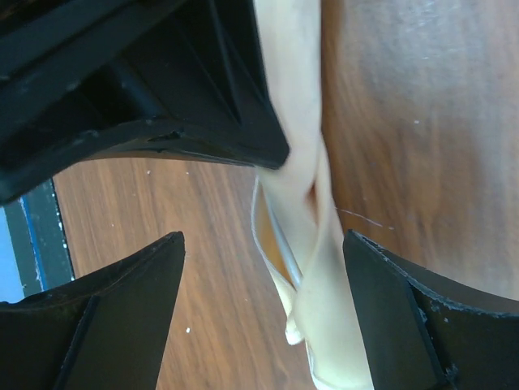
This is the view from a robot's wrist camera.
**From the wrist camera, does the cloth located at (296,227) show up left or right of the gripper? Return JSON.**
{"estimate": "right"}

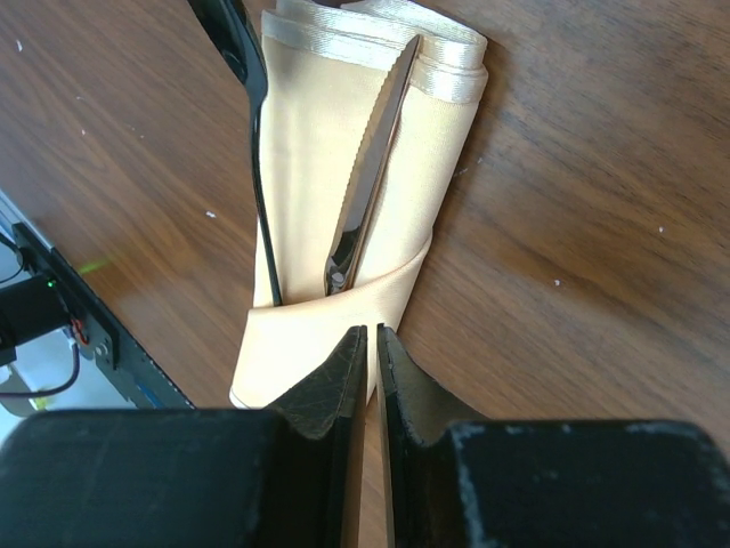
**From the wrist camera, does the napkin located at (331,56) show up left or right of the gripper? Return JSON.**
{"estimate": "left"}

